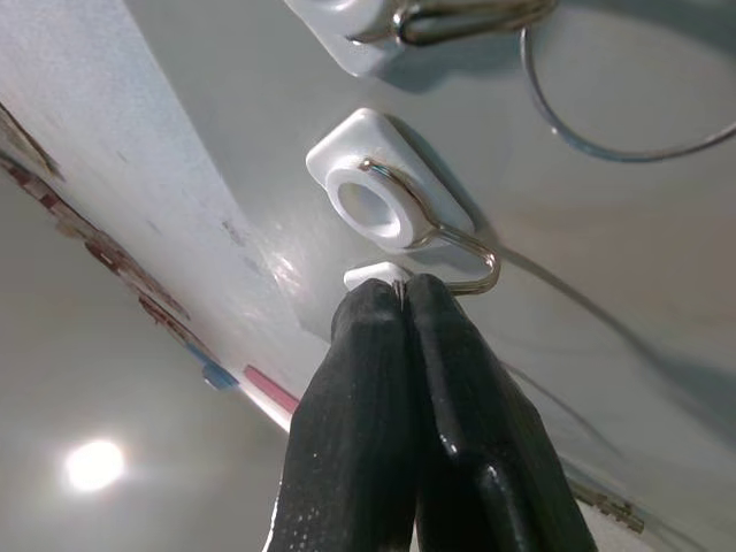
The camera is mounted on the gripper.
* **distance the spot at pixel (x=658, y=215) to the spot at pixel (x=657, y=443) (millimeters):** 105
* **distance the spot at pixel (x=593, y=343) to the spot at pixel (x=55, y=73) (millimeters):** 307
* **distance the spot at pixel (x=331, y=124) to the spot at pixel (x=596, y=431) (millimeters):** 147
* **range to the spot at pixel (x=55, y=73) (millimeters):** 265
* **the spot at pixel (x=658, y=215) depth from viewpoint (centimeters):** 7.8
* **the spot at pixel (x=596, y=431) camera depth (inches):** 6.8
